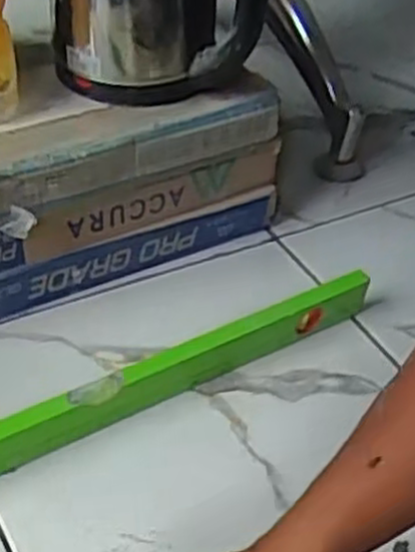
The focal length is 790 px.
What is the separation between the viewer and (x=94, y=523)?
23.10 inches

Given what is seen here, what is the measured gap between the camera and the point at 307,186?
3.214ft

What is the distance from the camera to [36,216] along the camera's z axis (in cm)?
71.1

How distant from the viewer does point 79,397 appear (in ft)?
2.058

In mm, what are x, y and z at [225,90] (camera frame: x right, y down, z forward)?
(15, -171, 776)

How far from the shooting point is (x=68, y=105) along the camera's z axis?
2.467 feet

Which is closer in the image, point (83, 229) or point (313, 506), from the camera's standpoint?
point (313, 506)

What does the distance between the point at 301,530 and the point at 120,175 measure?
0.410 m

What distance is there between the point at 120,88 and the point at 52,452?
0.334 meters

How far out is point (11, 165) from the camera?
2.221 feet

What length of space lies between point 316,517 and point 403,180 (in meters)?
0.647

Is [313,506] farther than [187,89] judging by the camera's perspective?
No

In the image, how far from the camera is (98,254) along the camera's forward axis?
0.777 meters

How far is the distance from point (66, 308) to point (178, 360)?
164mm

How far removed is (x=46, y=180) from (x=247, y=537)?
1.138ft

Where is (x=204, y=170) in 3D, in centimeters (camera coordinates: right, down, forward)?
(-0.4, -10.1, 79.9)

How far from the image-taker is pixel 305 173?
100.2 cm

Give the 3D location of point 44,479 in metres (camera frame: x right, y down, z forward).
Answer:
(-0.131, 0.163, 0.610)

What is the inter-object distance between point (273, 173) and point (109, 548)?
442 mm

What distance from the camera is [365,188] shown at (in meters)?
0.978
